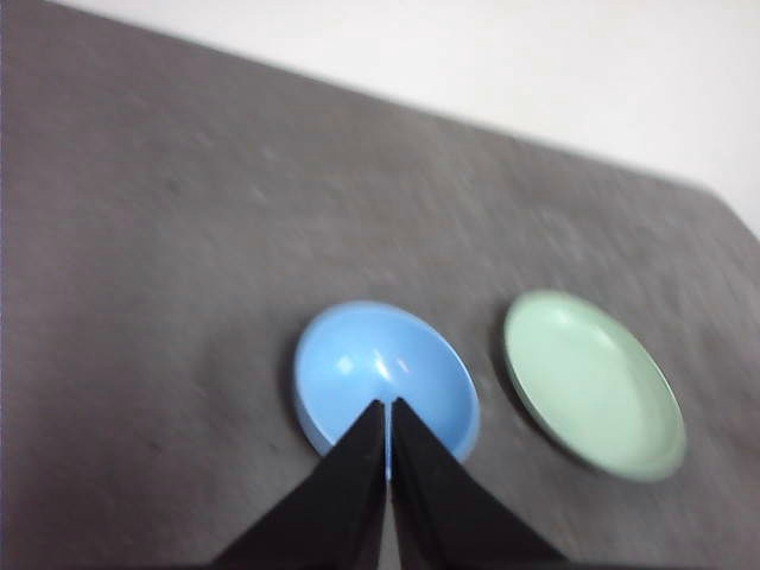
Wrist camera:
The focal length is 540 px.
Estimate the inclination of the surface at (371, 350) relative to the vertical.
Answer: 36 deg
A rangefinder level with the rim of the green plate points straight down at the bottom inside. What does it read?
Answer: 2.2 cm
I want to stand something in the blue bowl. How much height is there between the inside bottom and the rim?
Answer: 4.3 cm
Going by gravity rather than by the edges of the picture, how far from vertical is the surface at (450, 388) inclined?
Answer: 31 deg
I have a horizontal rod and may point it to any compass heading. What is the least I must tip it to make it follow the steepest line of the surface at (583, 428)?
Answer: 1 deg
